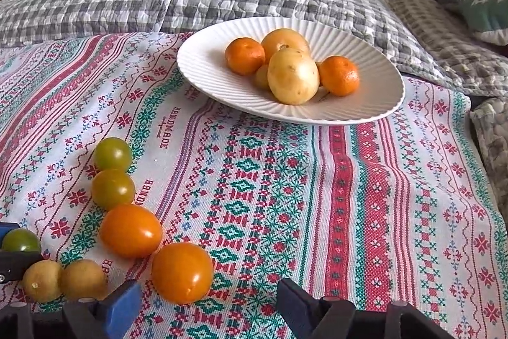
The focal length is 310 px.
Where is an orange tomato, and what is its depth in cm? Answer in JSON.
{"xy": [182, 268], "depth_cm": 15.2}
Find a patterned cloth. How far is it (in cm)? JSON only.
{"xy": [375, 213], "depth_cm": 19.1}
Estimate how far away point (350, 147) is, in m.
0.232
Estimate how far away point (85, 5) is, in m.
0.365
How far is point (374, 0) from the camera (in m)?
0.384
